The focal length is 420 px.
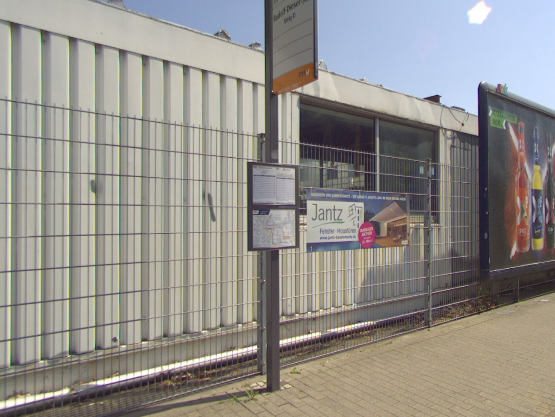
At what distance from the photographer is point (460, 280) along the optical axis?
251 inches

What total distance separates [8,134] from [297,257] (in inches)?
110

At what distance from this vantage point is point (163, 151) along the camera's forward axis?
3629 millimetres

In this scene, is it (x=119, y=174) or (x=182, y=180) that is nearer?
(x=119, y=174)

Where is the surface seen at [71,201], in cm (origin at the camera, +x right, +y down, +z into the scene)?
(-153, -5, 329)

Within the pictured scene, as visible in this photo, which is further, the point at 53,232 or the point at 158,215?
the point at 158,215

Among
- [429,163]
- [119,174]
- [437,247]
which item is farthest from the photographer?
[437,247]

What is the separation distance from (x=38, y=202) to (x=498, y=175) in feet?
19.3

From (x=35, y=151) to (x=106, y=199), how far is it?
595 mm

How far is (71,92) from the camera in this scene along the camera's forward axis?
135 inches

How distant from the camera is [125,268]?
365cm

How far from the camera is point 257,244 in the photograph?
3291 millimetres

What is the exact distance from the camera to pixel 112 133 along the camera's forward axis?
3583 millimetres

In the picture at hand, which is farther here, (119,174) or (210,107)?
(210,107)

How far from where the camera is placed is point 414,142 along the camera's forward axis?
29.6ft

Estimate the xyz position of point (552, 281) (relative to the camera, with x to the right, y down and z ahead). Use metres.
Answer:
(5.17, 1.31, 7.57)

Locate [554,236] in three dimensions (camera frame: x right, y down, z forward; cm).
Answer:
(502, 49, 731)

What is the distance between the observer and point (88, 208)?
3.35m

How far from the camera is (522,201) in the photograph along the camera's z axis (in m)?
6.64

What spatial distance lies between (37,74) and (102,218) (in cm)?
113

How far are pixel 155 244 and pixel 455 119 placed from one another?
506 centimetres

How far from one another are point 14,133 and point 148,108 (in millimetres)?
1037

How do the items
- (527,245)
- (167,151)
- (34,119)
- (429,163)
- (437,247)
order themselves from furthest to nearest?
1. (527,245)
2. (437,247)
3. (429,163)
4. (167,151)
5. (34,119)
